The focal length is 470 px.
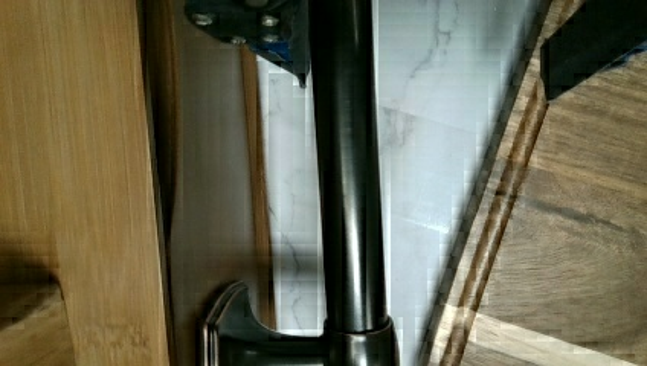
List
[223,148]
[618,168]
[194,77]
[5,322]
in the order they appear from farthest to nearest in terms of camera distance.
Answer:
[618,168] → [223,148] → [194,77] → [5,322]

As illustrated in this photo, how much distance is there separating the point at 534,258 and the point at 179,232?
0.537 ft

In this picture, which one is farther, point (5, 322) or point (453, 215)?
point (453, 215)

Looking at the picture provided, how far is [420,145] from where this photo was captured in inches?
9.19

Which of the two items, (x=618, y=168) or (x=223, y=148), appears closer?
(x=223, y=148)

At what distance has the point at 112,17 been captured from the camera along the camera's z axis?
0.112m

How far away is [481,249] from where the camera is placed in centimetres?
22.1

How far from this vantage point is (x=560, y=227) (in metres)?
0.218

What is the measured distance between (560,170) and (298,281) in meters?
0.138

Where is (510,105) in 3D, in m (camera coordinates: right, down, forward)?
(0.083, -0.033, 0.218)

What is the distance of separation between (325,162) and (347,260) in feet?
0.111

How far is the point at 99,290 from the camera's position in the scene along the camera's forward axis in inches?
4.72

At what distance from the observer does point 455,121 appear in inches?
9.09

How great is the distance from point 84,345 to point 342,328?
78 mm

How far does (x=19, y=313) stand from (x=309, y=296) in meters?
0.155

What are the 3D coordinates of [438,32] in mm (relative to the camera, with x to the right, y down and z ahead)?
(52, -70, 228)

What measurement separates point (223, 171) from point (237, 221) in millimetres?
25

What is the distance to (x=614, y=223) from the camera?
0.708 ft

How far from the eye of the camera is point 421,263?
0.782 feet

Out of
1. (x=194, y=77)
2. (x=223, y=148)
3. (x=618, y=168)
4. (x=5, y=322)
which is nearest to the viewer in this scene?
(x=5, y=322)

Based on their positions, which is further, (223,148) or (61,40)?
(223,148)

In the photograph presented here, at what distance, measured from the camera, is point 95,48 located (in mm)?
114

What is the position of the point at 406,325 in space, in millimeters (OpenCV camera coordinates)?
(39, 75, 241)
